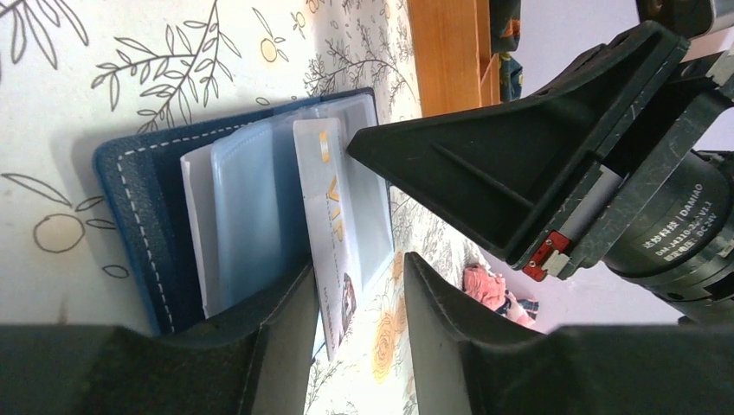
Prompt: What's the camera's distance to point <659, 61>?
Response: Around 130 mm

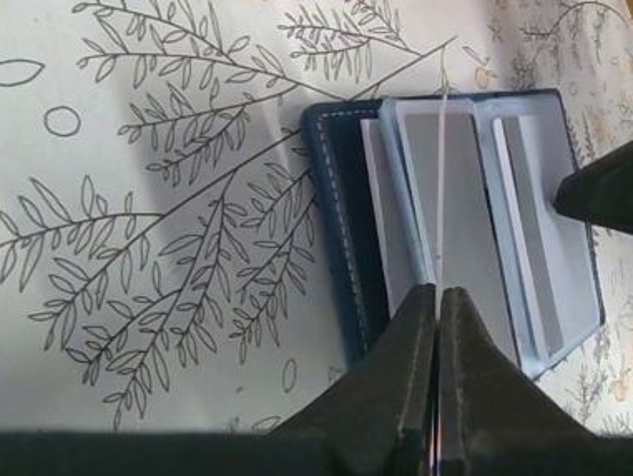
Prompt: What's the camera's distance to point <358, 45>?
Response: Around 200 mm

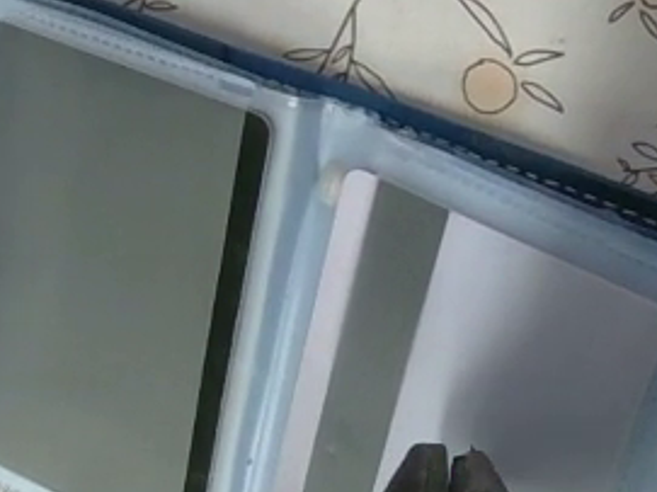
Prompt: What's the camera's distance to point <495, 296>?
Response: Around 147 mm

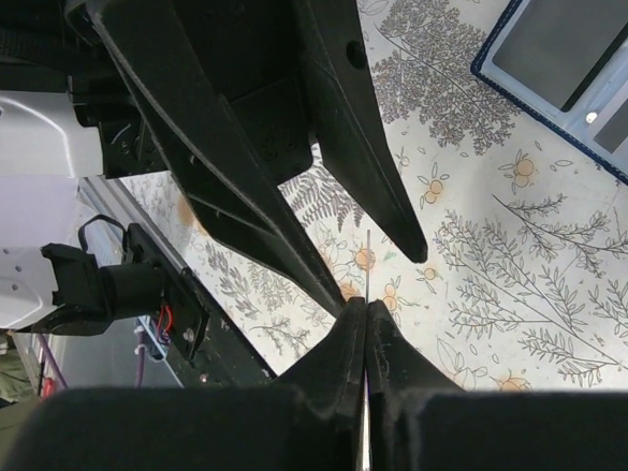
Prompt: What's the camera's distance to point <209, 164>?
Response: Around 156 mm

